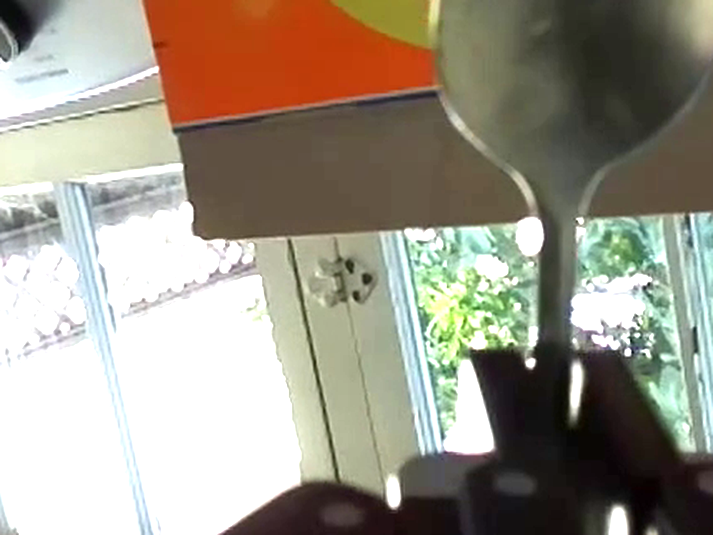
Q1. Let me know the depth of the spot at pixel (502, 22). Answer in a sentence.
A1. Its depth is about 15 centimeters.

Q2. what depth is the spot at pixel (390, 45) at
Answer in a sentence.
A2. The spot at pixel (390, 45) sits about 32 centimeters away.

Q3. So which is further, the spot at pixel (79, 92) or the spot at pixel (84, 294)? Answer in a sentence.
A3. It's the spot at pixel (84, 294).

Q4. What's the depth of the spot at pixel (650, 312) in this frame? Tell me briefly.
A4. Close to 147 centimeters.

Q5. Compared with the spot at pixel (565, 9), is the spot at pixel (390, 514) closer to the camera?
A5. yes

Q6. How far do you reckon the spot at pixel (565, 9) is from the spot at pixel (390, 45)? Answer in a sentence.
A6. It comes to 18 centimeters.

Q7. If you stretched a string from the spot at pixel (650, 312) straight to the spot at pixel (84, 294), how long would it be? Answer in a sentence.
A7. I get 81 centimeters.

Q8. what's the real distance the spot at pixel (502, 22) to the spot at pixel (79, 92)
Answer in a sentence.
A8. It comes to 65 centimeters.

